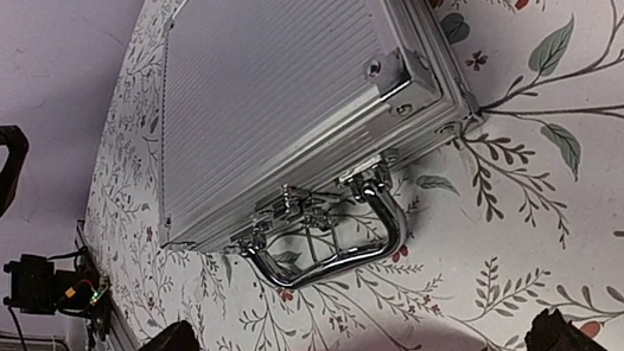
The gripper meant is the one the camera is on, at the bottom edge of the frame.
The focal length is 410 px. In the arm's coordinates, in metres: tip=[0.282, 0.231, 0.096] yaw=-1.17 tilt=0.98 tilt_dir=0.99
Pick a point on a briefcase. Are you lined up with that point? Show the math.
Briefcase: pixel (312, 77)
Spot straight below the gripper: (496, 309)
Offset right in the picture ~ -0.047 m
Offset up in the picture ~ 0.100 m
Picture right, in the arm's axes = (cos(yaw), sin(yaw)) = (cos(-1.17), sin(-1.17)) = (0.390, -0.921)
Picture up, in the arm's axes = (-sin(yaw), cos(yaw)) = (0.921, 0.390)
Move = offset right * picture right + offset up * picture up = -0.047 * (0.390, -0.921) + 0.100 * (0.921, 0.390) = (0.074, 0.082) m
New position = tip + move = (0.282, 0.231) + (0.074, 0.082) = (0.356, 0.313) m
Length of the move = sqrt(0.074**2 + 0.082**2) = 0.110 m
Lined up (within 0.02 m)? 0.110 >= 0.02, so no
